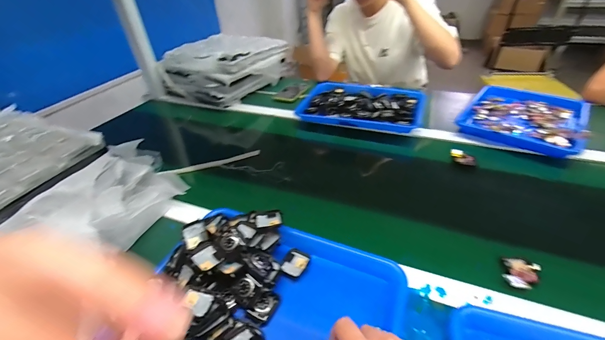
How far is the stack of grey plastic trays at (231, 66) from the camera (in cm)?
100.3
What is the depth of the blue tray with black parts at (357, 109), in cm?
79.4
